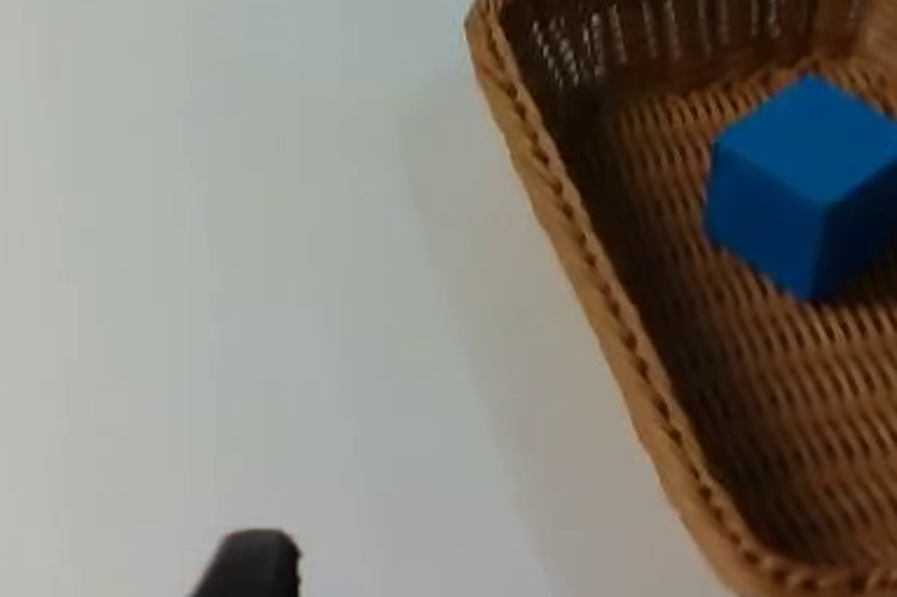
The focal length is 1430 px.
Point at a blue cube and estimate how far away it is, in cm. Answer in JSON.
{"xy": [813, 174], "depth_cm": 48.6}
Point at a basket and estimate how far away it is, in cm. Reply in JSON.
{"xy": [881, 460], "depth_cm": 46.7}
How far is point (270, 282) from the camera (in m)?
0.556
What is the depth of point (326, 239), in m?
0.570
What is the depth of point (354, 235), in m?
0.571
